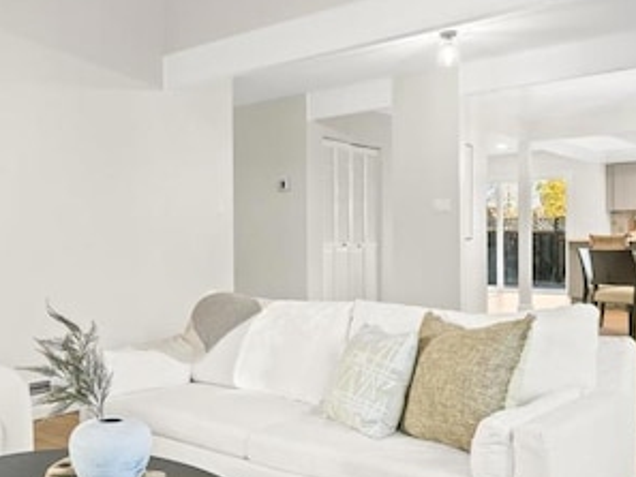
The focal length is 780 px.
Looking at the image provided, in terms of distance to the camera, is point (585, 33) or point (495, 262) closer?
point (585, 33)

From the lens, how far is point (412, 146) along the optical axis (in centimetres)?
710

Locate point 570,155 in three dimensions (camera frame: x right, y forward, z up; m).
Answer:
(3.48, 11.30, 1.16)

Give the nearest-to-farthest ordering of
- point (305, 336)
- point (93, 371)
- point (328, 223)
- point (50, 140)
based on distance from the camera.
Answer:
point (93, 371)
point (305, 336)
point (50, 140)
point (328, 223)

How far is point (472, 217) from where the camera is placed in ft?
24.6

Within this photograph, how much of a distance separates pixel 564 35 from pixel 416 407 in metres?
4.38

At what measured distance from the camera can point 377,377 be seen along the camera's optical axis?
2705 mm

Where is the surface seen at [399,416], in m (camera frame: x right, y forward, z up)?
(0.27, 2.69, -0.61)

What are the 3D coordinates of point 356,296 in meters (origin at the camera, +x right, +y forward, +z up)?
(0.42, 8.94, -0.66)

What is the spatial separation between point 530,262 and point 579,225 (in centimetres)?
337

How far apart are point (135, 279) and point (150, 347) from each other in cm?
148

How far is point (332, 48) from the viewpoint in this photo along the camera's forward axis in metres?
4.49

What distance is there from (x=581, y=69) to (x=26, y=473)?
5.51 m

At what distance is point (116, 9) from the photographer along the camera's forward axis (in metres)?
5.03

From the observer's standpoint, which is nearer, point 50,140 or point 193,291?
point 50,140

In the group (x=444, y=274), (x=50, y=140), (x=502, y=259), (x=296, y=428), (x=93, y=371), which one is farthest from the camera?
(x=502, y=259)

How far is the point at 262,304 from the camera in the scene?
377 cm

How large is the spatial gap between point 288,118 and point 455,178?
7.09ft

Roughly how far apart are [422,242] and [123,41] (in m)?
3.24

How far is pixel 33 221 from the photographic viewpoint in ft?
14.8

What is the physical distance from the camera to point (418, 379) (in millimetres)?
2676

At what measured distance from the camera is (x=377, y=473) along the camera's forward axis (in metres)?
2.41

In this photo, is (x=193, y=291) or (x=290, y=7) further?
(x=193, y=291)
